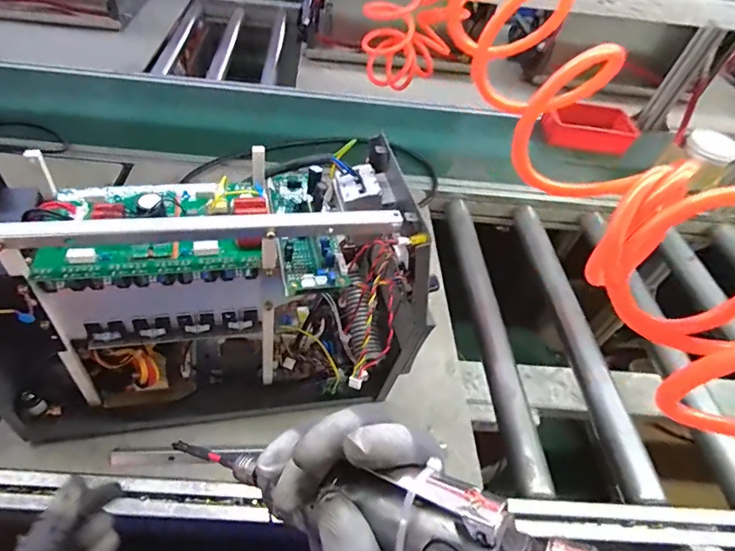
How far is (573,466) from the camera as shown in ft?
3.910

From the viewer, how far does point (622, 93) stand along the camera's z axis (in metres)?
1.327

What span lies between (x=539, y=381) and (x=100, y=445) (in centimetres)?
82.1

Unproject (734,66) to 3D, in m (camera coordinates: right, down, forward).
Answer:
(1.187, -0.685, 1.610)

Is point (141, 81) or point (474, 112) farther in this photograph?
point (474, 112)

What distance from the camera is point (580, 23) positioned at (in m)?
1.348

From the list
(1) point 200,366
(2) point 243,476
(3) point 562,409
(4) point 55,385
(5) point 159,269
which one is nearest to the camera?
(2) point 243,476

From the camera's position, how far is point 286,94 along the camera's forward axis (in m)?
1.186

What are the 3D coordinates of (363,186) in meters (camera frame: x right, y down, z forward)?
(-0.007, -0.100, 0.504)

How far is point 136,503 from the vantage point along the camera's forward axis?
0.480 m

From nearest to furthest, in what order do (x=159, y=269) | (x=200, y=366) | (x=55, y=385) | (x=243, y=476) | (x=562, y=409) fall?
(x=243, y=476), (x=159, y=269), (x=55, y=385), (x=200, y=366), (x=562, y=409)

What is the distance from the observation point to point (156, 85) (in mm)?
1082

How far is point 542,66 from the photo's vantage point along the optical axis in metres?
1.375

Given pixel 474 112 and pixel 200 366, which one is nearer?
pixel 200 366

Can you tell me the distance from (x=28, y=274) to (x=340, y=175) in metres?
0.326

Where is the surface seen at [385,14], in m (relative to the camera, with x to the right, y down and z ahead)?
(0.022, -0.364, 0.630)

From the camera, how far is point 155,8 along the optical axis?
1.374 meters

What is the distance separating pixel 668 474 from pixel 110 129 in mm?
1568

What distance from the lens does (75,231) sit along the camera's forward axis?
350 mm

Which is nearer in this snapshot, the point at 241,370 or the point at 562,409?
the point at 241,370

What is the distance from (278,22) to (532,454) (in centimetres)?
148.7

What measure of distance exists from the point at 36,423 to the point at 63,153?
1.865 feet

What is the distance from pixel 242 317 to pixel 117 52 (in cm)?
126.1
